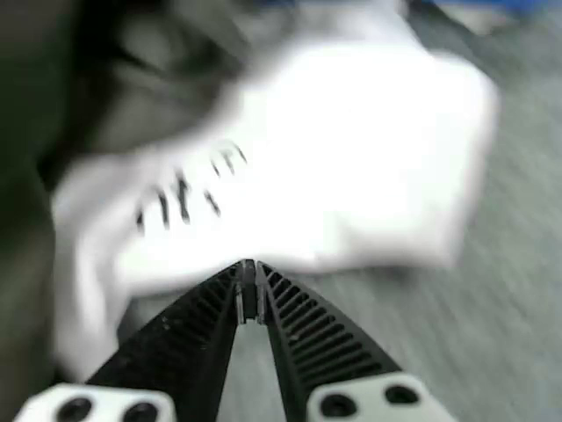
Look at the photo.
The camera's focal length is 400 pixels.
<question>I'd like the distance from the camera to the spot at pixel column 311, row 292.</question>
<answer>11.0 cm or so.</answer>
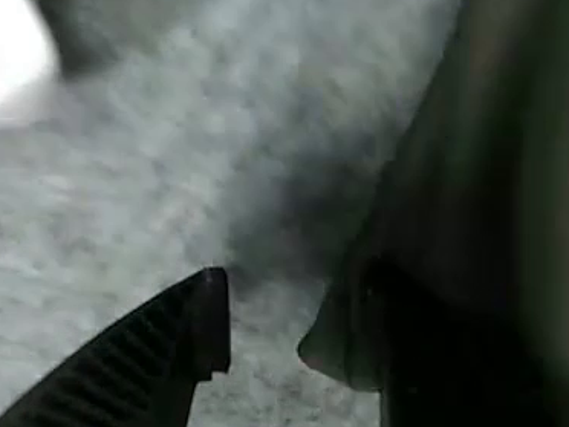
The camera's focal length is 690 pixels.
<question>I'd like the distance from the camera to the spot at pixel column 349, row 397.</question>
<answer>14.9 cm or so.</answer>
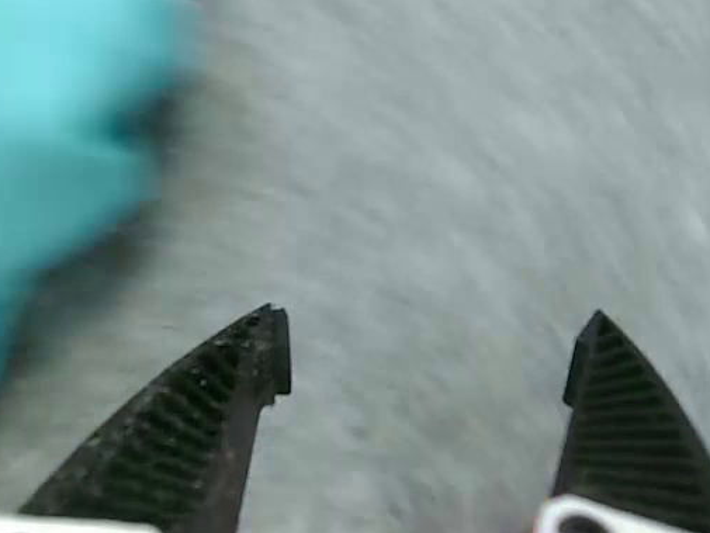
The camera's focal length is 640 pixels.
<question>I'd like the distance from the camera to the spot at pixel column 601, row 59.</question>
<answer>23.6 cm or so.</answer>
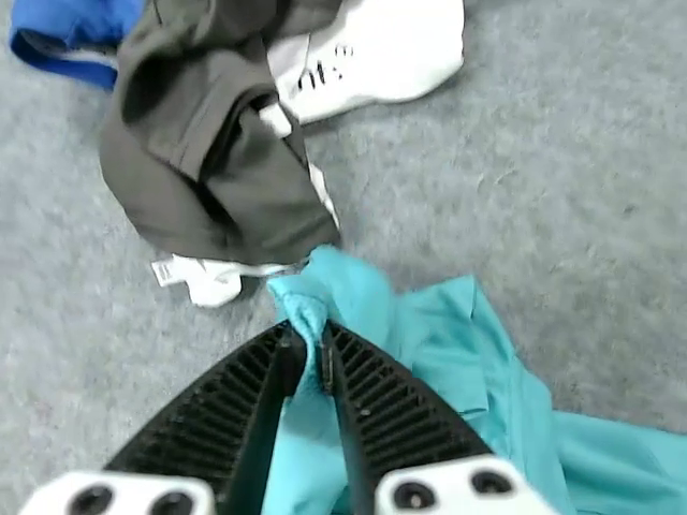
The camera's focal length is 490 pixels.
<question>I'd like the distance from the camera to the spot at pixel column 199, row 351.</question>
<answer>28.2 cm or so.</answer>
